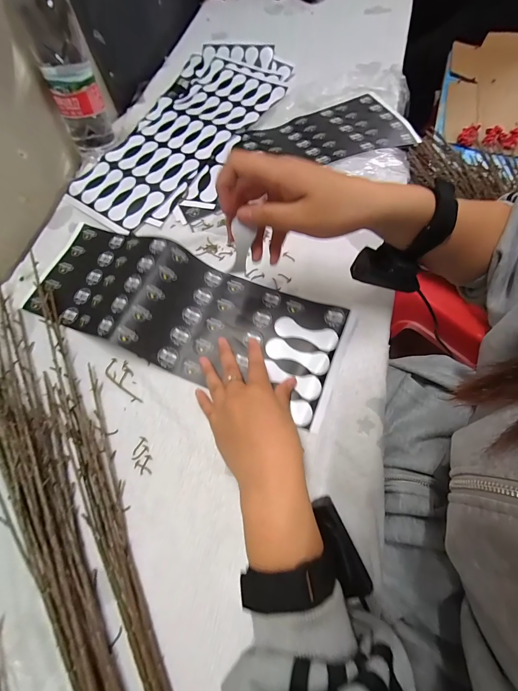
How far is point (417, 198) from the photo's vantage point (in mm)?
250

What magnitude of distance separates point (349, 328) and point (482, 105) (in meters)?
1.01

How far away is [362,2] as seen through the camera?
0.66 meters

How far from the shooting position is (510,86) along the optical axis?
0.84 m

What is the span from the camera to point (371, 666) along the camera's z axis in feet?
0.56

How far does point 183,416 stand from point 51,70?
1.591 ft

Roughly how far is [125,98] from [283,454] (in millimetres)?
691

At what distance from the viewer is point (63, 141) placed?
0.47 meters

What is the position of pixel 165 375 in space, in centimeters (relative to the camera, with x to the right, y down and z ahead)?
(-10.5, 3.3, 34.0)

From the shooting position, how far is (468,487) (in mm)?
199

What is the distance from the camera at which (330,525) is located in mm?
241

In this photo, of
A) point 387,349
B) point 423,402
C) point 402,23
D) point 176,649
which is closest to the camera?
point 176,649

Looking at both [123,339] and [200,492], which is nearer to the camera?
[200,492]

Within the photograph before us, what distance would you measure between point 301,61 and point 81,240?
0.76 metres

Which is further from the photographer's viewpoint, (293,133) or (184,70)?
(184,70)

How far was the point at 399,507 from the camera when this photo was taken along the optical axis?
304 mm

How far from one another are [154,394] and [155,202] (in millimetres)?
281

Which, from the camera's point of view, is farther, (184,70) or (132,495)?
(184,70)

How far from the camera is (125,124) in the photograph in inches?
21.23

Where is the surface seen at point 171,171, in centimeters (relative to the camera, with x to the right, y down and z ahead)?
(-13.3, -26.2, 45.5)

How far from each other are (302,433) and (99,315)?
266mm

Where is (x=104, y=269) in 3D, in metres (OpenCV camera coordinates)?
(-0.201, -0.098, 0.394)

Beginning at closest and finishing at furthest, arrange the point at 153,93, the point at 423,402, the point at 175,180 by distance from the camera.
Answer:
1. the point at 423,402
2. the point at 175,180
3. the point at 153,93
